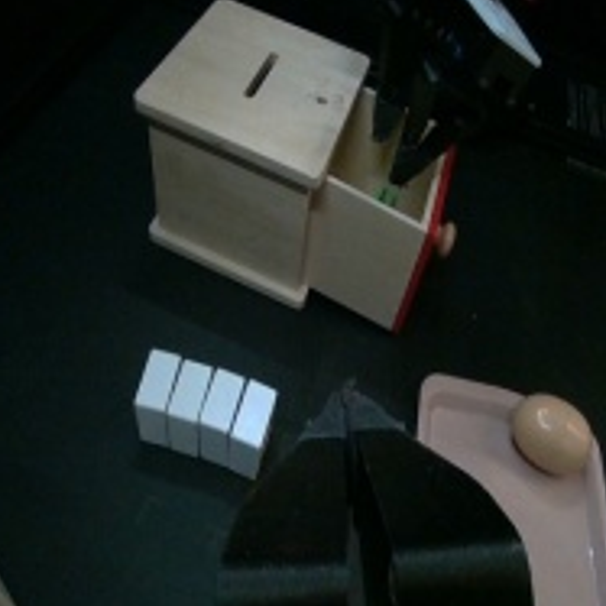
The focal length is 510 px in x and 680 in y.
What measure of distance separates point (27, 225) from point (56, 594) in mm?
249

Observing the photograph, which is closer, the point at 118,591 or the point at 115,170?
the point at 118,591

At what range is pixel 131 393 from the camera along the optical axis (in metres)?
0.377

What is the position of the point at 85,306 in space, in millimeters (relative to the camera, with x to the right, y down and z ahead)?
(-173, 2, 412)

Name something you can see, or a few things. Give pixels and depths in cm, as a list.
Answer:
- drawer (247, 128): 37.7 cm

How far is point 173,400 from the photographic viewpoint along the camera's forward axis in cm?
33.8

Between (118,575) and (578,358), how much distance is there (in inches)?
15.89

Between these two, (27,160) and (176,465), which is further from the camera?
(27,160)

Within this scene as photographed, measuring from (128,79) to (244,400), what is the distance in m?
0.361

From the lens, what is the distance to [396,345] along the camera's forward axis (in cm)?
43.3

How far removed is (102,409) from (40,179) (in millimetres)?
204

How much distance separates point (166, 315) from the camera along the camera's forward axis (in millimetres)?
418

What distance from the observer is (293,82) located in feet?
1.357

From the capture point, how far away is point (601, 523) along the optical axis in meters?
0.360

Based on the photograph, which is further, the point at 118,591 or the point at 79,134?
the point at 79,134

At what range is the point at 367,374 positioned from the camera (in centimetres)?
41.4

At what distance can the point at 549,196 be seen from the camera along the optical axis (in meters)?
0.575

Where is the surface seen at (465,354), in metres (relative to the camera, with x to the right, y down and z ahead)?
(0.142, 0.034, 0.438)
